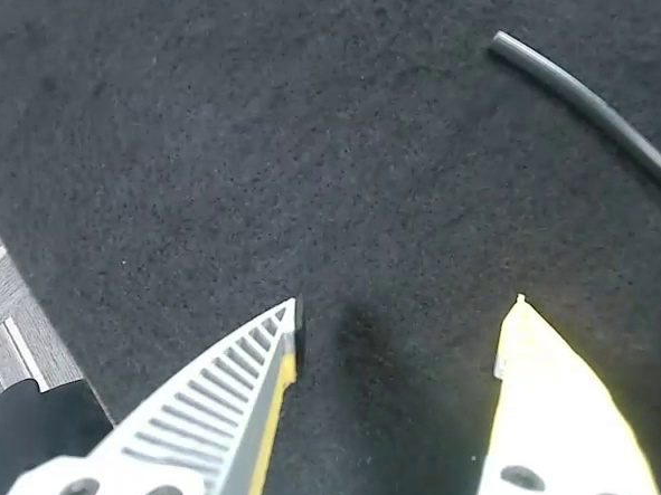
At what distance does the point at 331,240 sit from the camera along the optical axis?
0.139 m

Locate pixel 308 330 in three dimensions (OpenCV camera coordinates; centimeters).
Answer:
(-0.6, 2.3, 14.1)

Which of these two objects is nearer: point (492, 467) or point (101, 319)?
point (492, 467)

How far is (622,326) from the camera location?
120mm

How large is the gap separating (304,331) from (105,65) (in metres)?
0.105

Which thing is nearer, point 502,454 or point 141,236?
point 502,454

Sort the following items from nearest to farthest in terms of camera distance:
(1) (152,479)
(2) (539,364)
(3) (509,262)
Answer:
(1) (152,479) → (2) (539,364) → (3) (509,262)

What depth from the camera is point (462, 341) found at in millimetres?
130

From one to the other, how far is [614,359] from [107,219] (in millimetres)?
145

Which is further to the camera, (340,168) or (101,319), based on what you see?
(101,319)

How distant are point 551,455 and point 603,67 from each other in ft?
0.299

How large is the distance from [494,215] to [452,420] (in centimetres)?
5.3

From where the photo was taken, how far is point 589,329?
0.122 m

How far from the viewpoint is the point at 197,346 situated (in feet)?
0.493

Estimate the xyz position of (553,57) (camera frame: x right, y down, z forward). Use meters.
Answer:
(0.054, -0.046, 0.124)

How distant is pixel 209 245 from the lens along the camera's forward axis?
14.9 cm

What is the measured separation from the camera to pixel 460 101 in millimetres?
130

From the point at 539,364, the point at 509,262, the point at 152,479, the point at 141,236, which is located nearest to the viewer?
the point at 152,479

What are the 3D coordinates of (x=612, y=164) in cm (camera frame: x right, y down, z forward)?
(6.6, -1.9, 12.0)

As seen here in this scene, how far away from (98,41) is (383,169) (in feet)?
0.332

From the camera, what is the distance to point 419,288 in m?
0.133

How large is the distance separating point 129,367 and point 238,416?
0.263ft

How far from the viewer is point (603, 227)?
121mm
